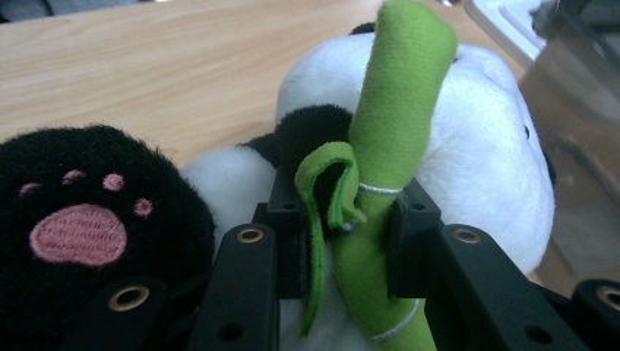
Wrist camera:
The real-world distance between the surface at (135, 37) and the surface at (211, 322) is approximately 34 cm.
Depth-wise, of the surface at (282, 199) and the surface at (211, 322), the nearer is the surface at (211, 322).
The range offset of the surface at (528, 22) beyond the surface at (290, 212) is 33 cm.
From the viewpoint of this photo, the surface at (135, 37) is 31 cm away.
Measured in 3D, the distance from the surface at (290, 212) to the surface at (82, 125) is 25 cm.
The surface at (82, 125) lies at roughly 25 cm from the camera.
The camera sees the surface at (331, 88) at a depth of 12 cm.
